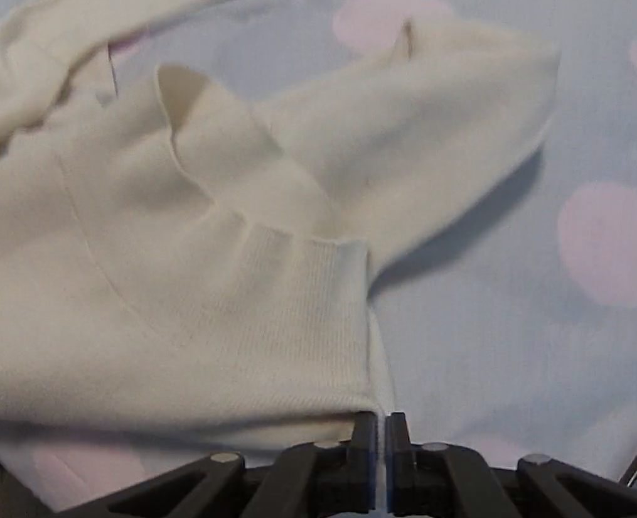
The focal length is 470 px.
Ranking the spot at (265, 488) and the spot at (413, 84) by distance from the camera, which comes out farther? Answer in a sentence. When the spot at (265, 488) and the spot at (413, 84) are compared by camera distance, the farther is the spot at (413, 84).
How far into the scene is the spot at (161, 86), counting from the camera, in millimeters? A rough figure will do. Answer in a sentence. Relative to the camera, the spot at (161, 86) sits at a depth of 160 millimeters.
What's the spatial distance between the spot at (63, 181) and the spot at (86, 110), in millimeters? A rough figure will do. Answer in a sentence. The distance from the spot at (63, 181) to the spot at (86, 110) is 101 millimeters.
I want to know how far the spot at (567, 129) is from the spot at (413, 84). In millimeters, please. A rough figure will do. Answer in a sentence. The real-world distance between the spot at (567, 129) and the spot at (413, 84) is approximately 118 millimeters.
